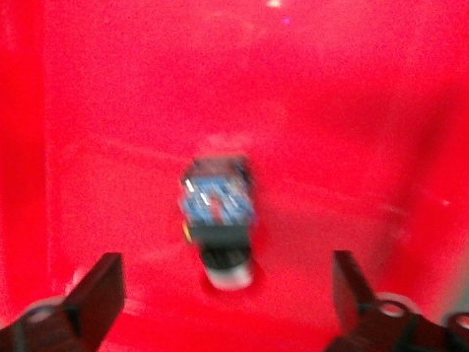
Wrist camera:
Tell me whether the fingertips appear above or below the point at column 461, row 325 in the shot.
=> above
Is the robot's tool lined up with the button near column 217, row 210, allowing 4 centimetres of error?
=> yes
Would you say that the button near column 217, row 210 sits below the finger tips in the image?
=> no
